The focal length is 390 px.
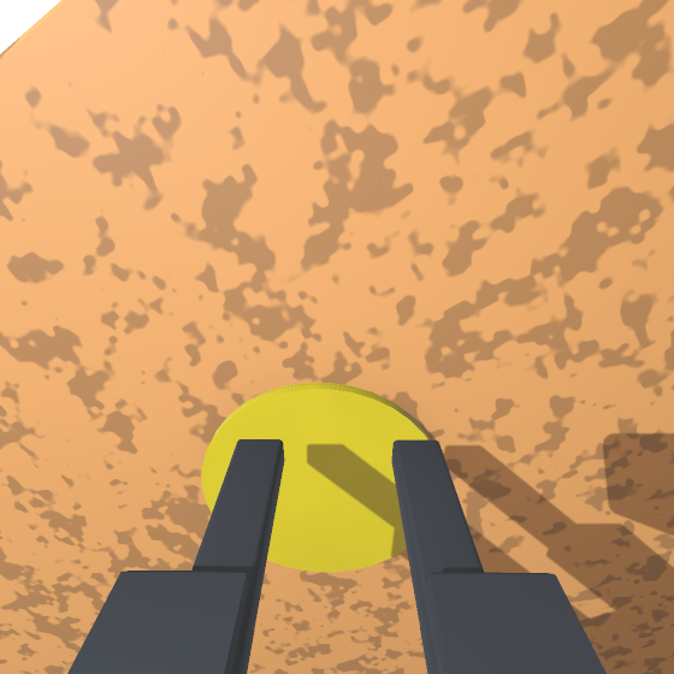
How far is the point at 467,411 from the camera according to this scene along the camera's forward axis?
134 millimetres

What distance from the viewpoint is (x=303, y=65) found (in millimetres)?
95

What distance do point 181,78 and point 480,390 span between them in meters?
0.12

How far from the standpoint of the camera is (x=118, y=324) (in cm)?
12.4

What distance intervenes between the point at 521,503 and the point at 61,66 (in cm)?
20.0

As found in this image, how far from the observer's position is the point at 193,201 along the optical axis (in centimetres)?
10.8

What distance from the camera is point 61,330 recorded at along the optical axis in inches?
4.93

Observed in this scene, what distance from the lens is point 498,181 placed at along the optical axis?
10.4 cm

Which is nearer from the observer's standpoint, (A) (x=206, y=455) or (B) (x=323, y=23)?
(B) (x=323, y=23)

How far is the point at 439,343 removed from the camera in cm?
12.4

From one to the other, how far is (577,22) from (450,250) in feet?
0.19

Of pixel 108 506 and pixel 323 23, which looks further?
pixel 108 506

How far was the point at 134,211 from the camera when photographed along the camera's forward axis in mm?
110

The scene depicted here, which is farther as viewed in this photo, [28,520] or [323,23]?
[28,520]

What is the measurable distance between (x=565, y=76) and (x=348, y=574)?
0.19m

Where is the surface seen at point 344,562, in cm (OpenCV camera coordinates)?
(0.3, 9.4, 16.1)

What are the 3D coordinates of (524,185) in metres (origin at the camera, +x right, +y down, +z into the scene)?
(0.050, -0.041, 0.104)
